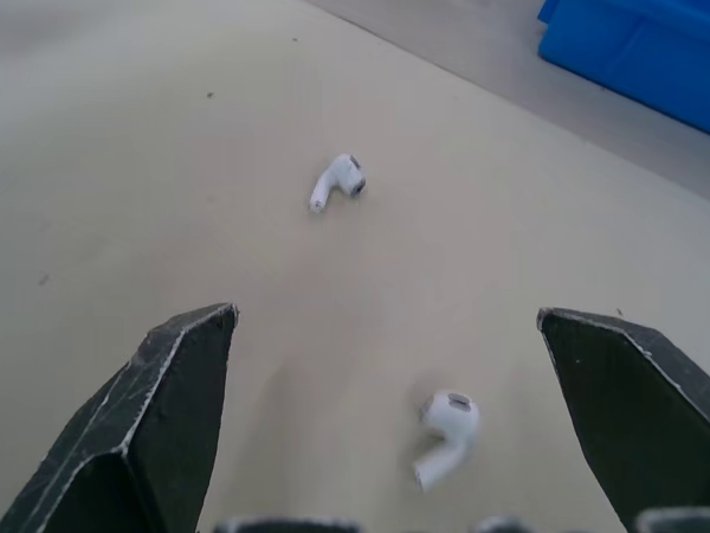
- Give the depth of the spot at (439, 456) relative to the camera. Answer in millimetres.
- 133 millimetres
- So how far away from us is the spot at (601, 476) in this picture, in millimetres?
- 79 millimetres
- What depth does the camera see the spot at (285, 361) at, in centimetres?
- 14.2 centimetres
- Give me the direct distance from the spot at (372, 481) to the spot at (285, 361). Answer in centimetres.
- 4.3 centimetres
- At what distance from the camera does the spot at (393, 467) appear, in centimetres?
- 13.0 centimetres
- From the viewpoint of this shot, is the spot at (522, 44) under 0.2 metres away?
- no
